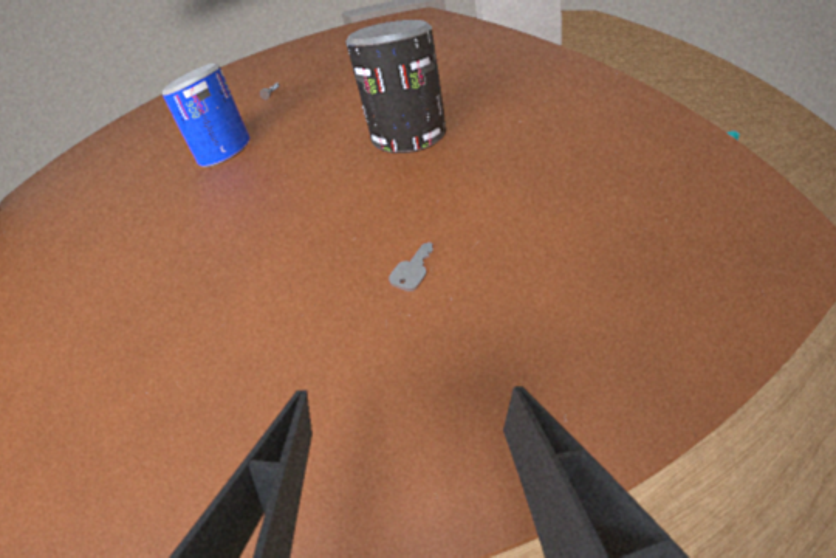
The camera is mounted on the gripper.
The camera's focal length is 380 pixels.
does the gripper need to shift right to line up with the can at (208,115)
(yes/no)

no

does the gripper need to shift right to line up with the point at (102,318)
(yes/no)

no

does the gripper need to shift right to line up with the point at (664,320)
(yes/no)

yes

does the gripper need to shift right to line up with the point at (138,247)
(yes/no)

no

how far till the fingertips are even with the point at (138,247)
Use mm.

233 mm

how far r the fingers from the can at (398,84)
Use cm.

25.7 cm

